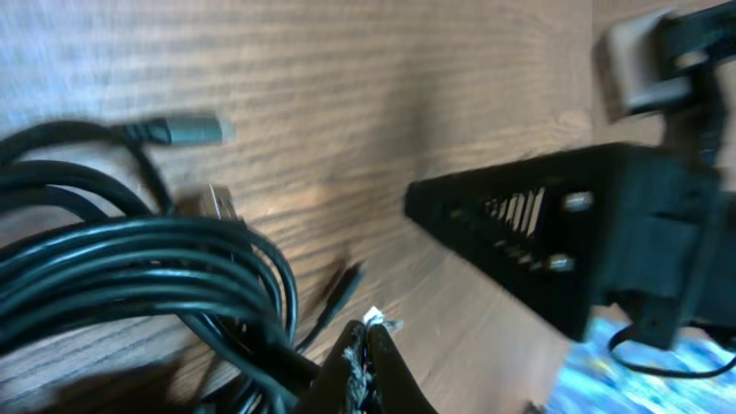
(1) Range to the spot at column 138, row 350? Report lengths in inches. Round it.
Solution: 5
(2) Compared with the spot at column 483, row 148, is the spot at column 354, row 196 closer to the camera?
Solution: Yes
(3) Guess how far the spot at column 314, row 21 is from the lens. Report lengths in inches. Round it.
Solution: 7
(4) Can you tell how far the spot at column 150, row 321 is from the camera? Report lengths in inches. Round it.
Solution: 5
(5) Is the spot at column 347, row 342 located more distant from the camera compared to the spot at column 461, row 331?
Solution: No
